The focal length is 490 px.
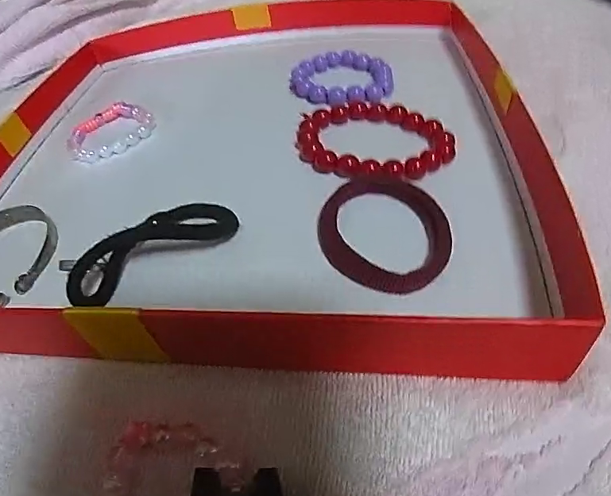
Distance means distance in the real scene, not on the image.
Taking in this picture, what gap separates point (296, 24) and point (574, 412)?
0.293 m

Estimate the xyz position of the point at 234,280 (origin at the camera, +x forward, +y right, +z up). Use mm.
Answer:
(165, -24, -11)

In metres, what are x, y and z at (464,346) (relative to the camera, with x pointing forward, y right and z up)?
(0.123, 0.042, -0.024)

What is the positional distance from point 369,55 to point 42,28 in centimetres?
37.2

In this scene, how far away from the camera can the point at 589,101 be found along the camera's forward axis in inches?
10.35

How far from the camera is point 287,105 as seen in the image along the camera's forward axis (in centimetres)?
24.7

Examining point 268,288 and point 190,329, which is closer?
point 190,329

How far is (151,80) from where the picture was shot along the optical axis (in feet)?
0.986

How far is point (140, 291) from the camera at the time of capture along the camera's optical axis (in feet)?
0.545

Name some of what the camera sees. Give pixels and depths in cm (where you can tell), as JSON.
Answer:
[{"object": "red box", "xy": [301, 344], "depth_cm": 12.9}, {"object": "clear pink bead bracelet", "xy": [156, 435]}, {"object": "pink-white bracelet", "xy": [113, 137]}, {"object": "purple bracelet", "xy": [341, 78]}, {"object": "dark red bangle", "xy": [384, 236]}, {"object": "black cord", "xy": [145, 229]}]

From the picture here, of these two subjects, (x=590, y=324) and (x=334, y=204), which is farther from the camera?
(x=334, y=204)

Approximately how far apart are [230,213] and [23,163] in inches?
6.08

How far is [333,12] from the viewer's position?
1.023 feet

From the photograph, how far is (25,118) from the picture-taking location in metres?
0.262

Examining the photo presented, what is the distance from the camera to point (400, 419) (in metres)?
0.127

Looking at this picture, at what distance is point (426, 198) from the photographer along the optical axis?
17.9 cm

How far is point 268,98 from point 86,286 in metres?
0.143

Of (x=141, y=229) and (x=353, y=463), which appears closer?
(x=353, y=463)
